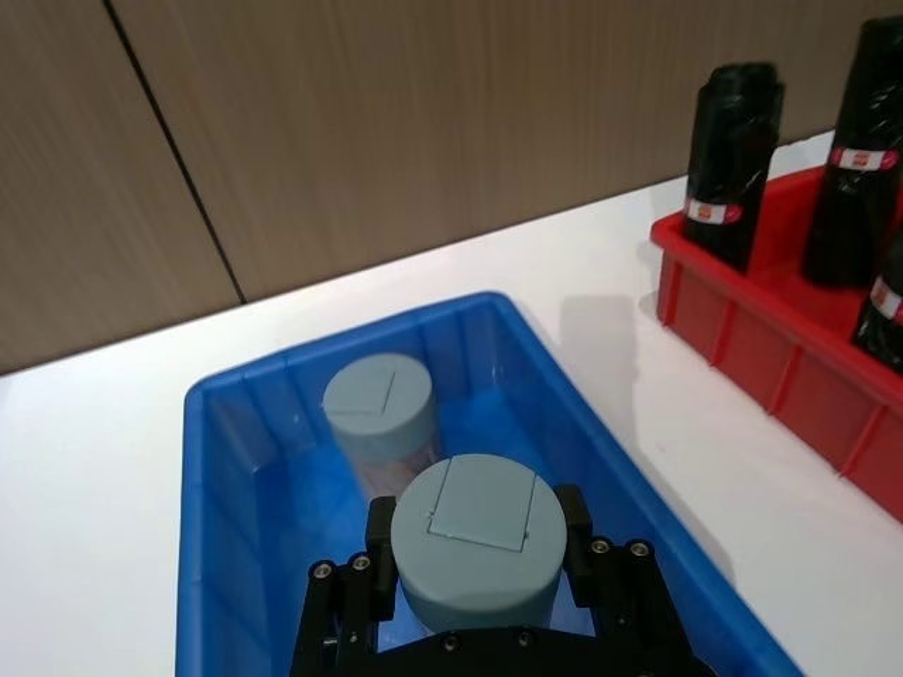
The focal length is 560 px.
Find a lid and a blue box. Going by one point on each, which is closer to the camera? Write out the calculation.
Lid: at (377, 401), depth ≈ 23.8 cm
Blue box: at (274, 504), depth ≈ 30.2 cm
Comparison: 23.8 < 30.2
Closer to the camera: lid
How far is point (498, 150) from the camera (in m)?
0.474
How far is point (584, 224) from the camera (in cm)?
51.1
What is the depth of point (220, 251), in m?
0.444
